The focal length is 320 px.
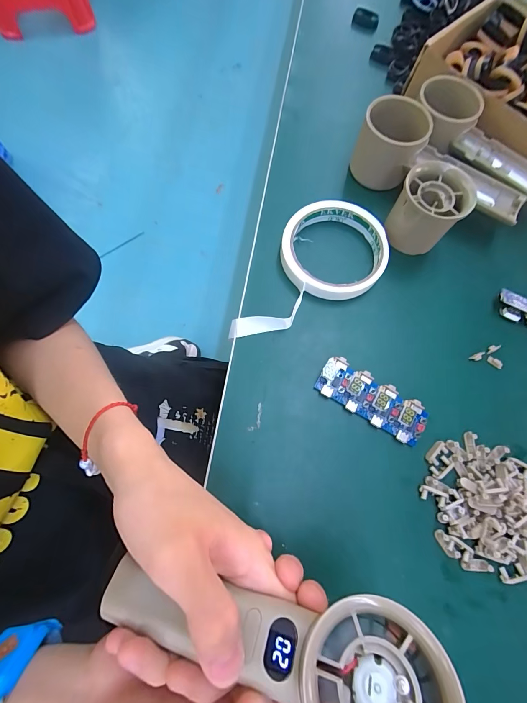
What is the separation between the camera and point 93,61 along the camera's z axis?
4.168ft

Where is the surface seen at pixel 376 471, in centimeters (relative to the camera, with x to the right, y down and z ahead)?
(8.4, 9.0, 24.0)

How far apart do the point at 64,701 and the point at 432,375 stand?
313 millimetres

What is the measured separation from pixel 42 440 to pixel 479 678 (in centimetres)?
35.1

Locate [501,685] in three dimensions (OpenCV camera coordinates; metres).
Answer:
(0.149, 0.209, 0.200)

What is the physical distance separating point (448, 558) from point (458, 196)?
0.908 feet

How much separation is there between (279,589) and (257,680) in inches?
1.33

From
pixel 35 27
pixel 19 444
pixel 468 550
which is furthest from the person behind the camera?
pixel 35 27

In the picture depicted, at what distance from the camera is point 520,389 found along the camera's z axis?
26.2 cm

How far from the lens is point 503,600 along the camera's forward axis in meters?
0.21

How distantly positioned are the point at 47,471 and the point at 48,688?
154 mm

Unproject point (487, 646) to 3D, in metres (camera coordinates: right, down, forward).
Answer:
(0.144, 0.189, 0.205)

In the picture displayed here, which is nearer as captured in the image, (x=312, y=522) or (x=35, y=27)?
(x=312, y=522)

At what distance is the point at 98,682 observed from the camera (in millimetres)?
171

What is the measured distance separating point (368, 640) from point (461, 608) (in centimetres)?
12.4

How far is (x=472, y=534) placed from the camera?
8.63 inches

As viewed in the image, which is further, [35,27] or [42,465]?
[35,27]

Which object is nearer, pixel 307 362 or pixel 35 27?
pixel 307 362

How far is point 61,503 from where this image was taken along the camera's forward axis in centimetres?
29.5

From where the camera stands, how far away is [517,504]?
223 millimetres

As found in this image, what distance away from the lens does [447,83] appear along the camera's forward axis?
11.26 inches

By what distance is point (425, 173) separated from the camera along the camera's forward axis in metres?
0.27

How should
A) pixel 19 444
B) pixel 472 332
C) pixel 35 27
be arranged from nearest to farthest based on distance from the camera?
1. pixel 19 444
2. pixel 472 332
3. pixel 35 27
